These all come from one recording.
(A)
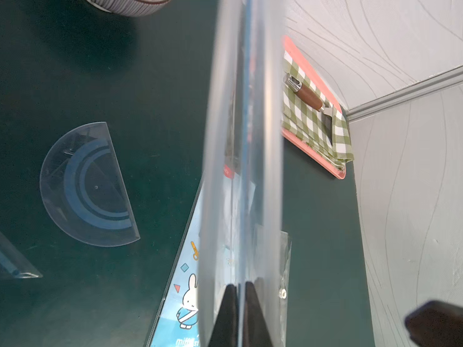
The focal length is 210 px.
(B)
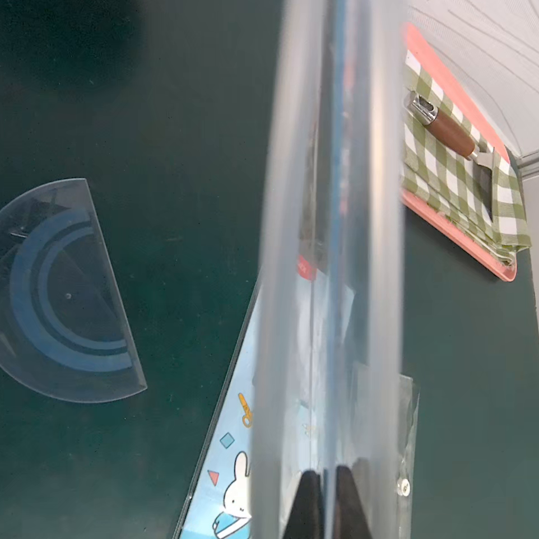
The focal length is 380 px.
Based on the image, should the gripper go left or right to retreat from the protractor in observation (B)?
right

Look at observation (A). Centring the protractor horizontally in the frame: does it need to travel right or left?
right

